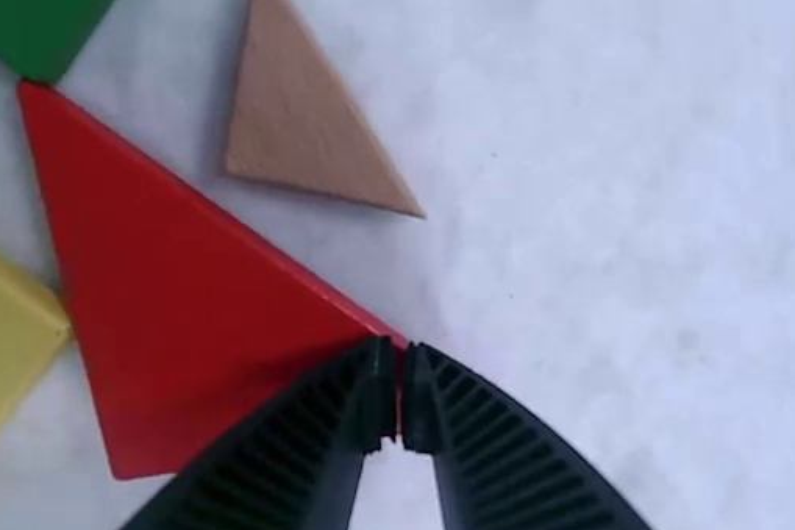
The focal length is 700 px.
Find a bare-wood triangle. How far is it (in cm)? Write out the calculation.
Pixel: (299, 133)
Edge pixels: (226, 156), (342, 83)
Span in pixels = √((342 − 226)² + (156 − 83)²) = 137 px
Real span ≈ 2.2 cm
Depth = focal length × real span / span in pixels = 700 × 2.2 / 137 = 11.2 cm
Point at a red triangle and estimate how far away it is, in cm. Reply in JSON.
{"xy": [194, 319], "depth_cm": 11.8}
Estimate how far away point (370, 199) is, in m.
0.119
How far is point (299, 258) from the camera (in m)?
0.127
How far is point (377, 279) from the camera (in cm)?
12.9
